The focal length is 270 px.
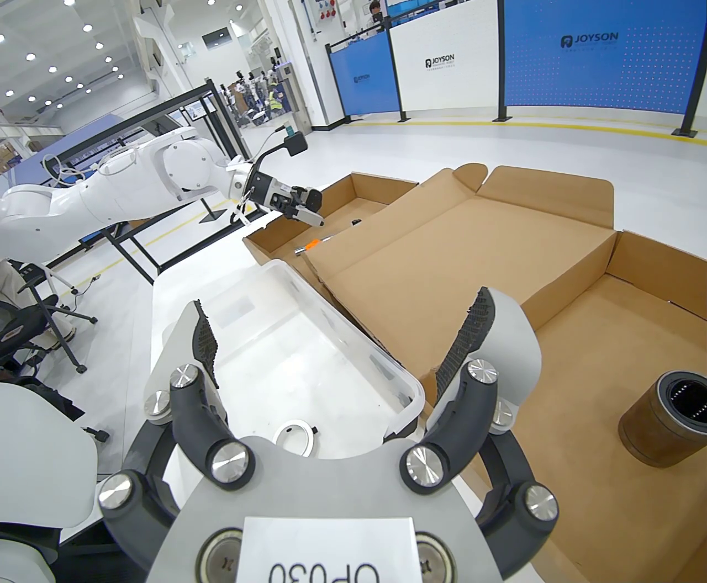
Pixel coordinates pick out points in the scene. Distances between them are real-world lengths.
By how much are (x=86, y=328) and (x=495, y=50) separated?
13.961 ft

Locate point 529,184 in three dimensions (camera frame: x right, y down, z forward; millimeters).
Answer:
(271, -148, 360)

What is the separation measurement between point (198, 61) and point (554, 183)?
241.17 inches

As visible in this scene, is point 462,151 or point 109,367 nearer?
point 109,367

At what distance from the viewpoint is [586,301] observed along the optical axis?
0.30 metres

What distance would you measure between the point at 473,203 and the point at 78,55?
644.2 centimetres

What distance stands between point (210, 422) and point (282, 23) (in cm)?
528.0

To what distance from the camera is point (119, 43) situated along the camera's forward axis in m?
3.94

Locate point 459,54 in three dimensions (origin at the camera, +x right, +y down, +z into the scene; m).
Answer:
(1.196, -2.323, 2.439)

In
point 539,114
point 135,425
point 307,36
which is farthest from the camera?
point 307,36

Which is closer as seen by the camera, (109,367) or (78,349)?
(109,367)

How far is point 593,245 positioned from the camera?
11.20 inches

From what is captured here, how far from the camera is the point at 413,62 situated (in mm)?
2845

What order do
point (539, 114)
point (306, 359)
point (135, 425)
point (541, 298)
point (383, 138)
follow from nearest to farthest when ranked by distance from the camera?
1. point (541, 298)
2. point (306, 359)
3. point (135, 425)
4. point (539, 114)
5. point (383, 138)

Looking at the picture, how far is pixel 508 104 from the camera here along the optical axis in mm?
2378

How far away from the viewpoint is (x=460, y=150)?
223.8 centimetres

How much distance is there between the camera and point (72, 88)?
3.99 metres

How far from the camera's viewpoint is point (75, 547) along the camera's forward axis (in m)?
0.47

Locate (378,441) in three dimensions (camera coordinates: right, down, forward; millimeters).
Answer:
(40, 159, 274)

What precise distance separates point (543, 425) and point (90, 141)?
1.71 meters

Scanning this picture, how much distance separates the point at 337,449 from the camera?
28.2 centimetres

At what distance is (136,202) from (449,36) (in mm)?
3377

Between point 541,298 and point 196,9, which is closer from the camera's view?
point 541,298
